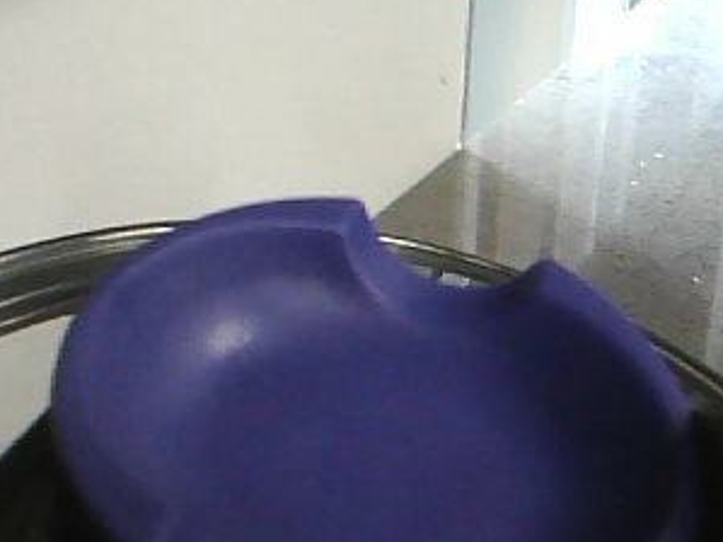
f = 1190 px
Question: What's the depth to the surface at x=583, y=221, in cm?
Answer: 78.8 cm

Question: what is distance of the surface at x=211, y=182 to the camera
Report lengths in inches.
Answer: 24.1 in

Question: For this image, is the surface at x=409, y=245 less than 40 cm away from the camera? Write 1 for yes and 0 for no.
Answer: 1

